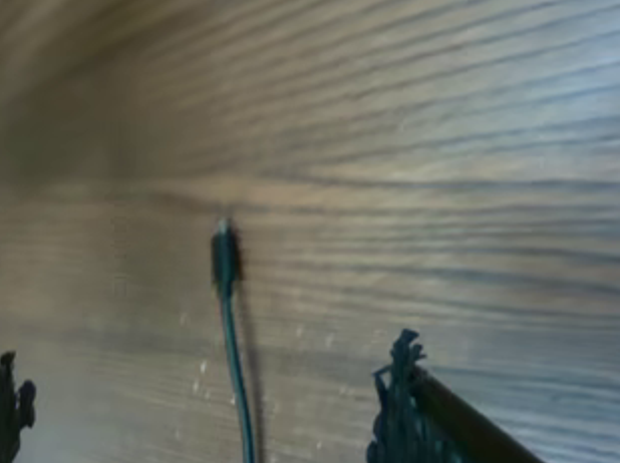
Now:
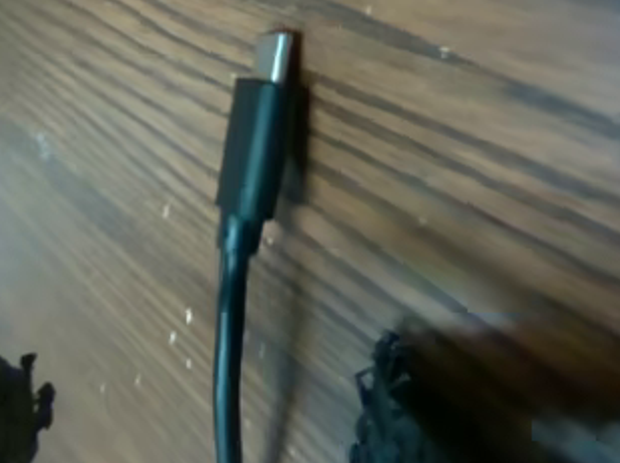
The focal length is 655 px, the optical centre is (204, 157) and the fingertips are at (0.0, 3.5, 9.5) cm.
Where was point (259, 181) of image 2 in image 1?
[226, 268]
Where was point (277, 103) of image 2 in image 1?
[228, 241]
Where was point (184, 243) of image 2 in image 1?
[195, 329]
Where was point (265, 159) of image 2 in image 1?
[227, 260]
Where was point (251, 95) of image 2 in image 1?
[218, 240]
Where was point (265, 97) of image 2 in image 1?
[223, 239]
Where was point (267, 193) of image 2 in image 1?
[230, 272]
